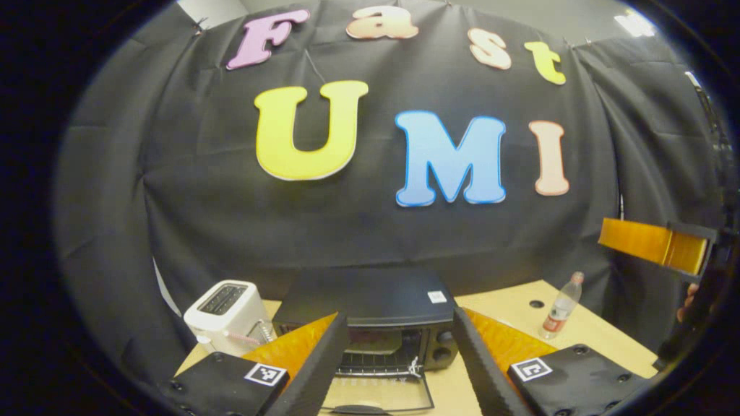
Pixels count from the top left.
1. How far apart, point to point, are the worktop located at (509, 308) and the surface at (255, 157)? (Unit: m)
0.931
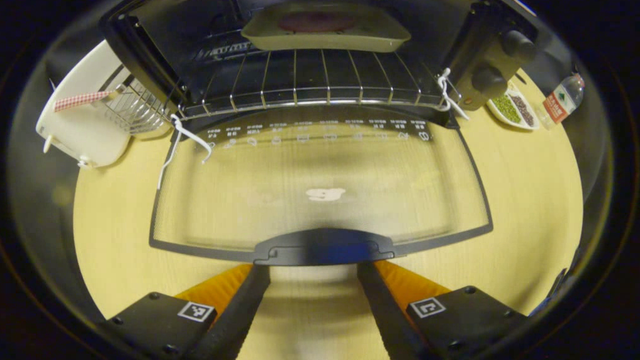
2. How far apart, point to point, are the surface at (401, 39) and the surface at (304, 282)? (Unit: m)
0.259
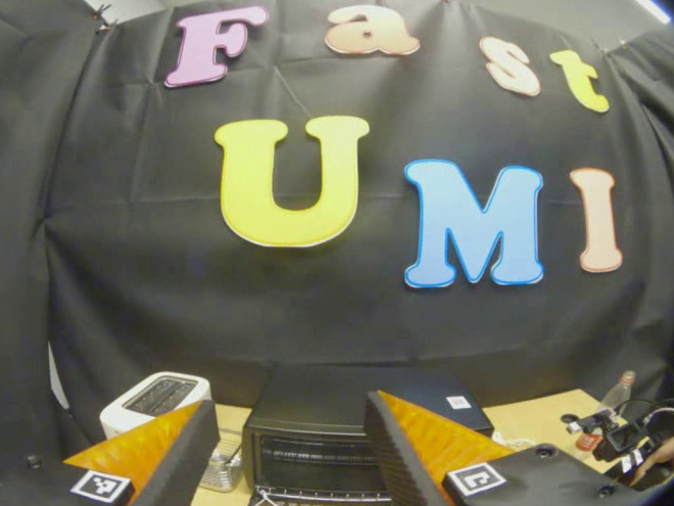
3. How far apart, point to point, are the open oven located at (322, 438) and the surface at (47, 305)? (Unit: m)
0.781
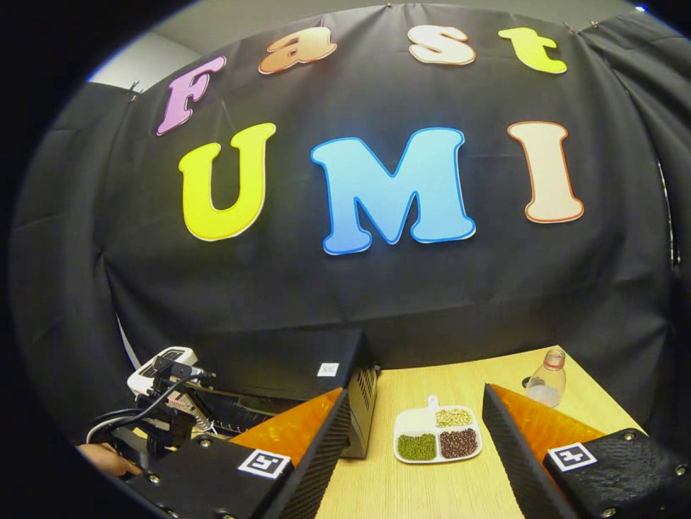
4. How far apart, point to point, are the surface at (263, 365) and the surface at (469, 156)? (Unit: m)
0.595
